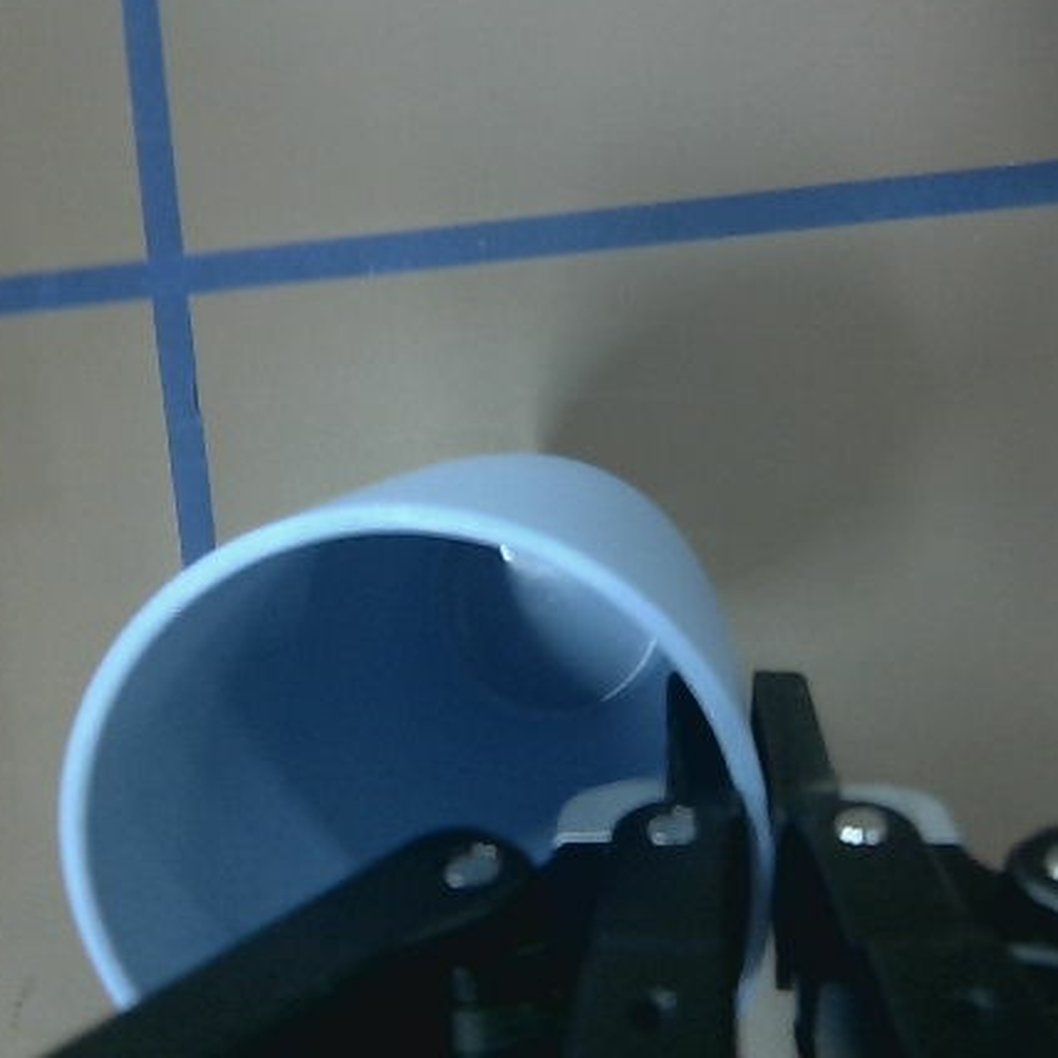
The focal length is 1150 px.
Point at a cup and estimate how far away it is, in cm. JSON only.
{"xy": [318, 712], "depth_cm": 18.3}
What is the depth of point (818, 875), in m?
0.103
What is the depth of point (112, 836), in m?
0.135
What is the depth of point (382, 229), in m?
0.265
